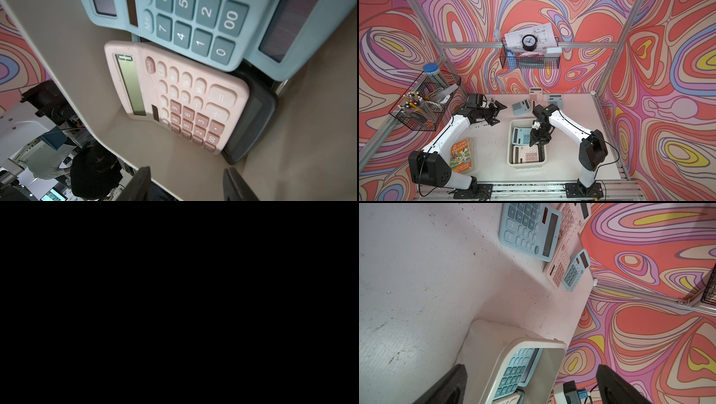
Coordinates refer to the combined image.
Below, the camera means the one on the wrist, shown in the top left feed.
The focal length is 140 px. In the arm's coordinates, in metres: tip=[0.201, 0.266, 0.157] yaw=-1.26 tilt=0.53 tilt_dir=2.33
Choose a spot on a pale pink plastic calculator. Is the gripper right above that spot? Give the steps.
Pale pink plastic calculator: at (175, 100)
Going straight down, the gripper lands at: (221, 112)
Error right in the image ≈ -0.052 m
Error up in the image ≈ -0.006 m (as if seen from straight overhead; perspective puts the point's pixel above the landing spot)
Image right, in the arm's axes = (cos(yaw), sin(yaw)) = (cos(-1.26), sin(-1.26)) = (0.306, -0.952)
Image up, in the arm's axes = (-sin(yaw), cos(yaw)) = (0.952, 0.306)
Move = error right · image right + error up · image up = -0.052 · (0.306, -0.952) + (-0.006) · (0.952, 0.306) = (-0.022, 0.048) m
Goal = tip + move = (0.201, 0.266) + (-0.022, 0.048) = (0.179, 0.314) m
Distance to move = √((-0.022)² + 0.048²) = 0.053 m
Lined up (within 0.02 m)? 0.053 ≥ 0.02, so no
